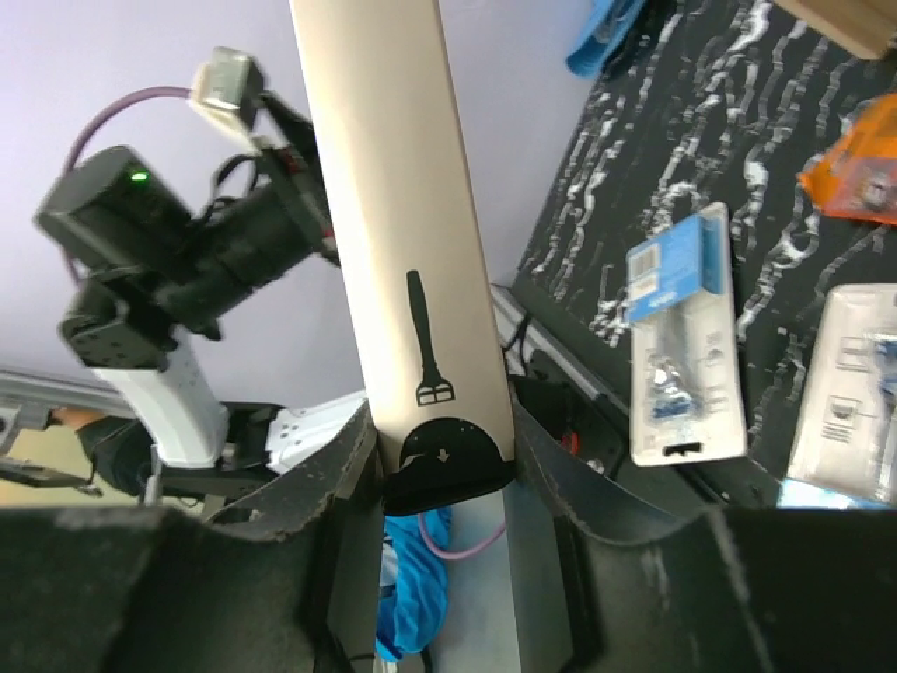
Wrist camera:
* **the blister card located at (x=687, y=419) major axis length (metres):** 0.19
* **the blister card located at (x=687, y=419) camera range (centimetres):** 41
